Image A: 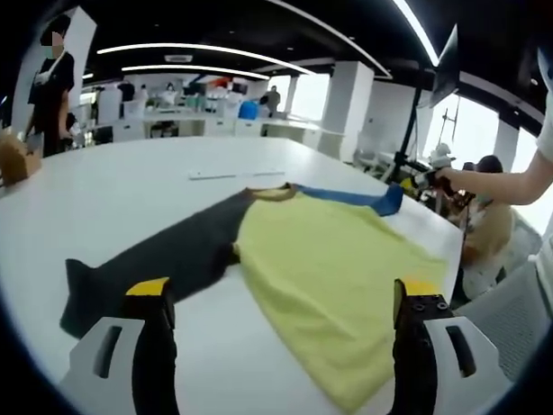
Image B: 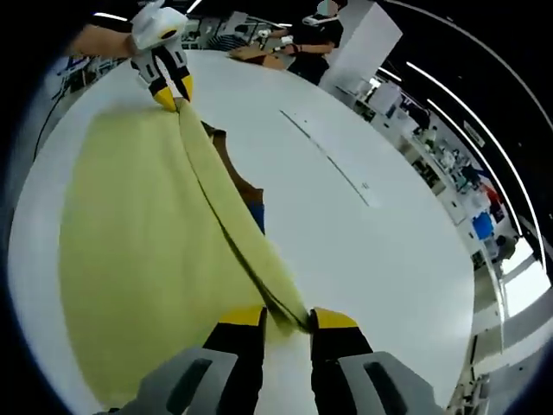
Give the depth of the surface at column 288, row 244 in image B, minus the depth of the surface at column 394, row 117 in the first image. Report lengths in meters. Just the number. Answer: -3.691
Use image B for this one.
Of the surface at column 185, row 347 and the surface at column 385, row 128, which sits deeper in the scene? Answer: surface at column 385, row 128
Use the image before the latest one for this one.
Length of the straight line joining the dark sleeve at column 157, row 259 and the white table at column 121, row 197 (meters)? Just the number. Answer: 0.228
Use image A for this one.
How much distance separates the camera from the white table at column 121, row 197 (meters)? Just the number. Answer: 0.320
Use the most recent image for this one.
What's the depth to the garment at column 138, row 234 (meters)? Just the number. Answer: 0.111
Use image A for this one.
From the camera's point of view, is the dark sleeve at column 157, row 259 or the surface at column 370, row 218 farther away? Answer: surface at column 370, row 218
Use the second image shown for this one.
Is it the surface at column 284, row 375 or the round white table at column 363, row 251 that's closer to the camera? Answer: surface at column 284, row 375
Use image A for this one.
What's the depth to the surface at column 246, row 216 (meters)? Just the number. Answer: 0.345
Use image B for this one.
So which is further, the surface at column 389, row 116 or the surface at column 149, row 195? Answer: surface at column 389, row 116
